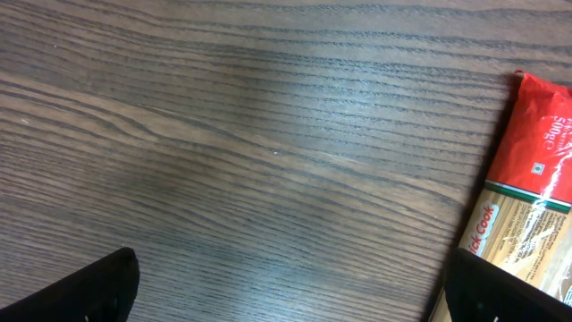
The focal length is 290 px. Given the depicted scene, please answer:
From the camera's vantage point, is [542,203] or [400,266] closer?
[542,203]

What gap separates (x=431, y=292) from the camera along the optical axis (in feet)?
0.630

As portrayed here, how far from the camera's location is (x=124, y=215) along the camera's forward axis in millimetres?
177

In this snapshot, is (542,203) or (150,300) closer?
(542,203)

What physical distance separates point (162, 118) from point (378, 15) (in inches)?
5.47

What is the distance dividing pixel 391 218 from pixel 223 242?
0.107 meters

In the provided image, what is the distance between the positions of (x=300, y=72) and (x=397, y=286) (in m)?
0.150

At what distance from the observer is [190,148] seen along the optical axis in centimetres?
17.3

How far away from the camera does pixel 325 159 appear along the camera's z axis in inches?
6.96

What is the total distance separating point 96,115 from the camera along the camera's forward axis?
0.552ft

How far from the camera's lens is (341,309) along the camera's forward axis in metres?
0.192

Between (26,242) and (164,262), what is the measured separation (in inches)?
3.34

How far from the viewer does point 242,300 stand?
0.617 feet

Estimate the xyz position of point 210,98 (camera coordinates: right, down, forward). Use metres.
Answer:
(-0.045, -0.037, 0.169)

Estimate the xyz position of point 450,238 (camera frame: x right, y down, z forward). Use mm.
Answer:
(106, 49, 187)

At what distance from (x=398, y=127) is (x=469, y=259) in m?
0.108

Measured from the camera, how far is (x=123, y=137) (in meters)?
0.170

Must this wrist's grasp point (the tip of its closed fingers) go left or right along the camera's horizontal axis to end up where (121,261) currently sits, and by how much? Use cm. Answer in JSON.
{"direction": "left", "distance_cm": 4.7}

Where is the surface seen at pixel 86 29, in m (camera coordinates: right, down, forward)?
(-0.113, -0.074, 0.161)

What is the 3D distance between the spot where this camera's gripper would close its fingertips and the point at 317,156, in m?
0.091

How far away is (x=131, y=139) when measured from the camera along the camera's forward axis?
0.171m

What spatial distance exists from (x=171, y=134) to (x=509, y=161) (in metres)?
0.195

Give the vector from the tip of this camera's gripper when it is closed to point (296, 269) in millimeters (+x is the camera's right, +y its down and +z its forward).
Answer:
(7, 35, 91)

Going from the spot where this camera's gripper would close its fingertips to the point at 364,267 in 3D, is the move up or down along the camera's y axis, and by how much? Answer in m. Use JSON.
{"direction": "down", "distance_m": 0.035}
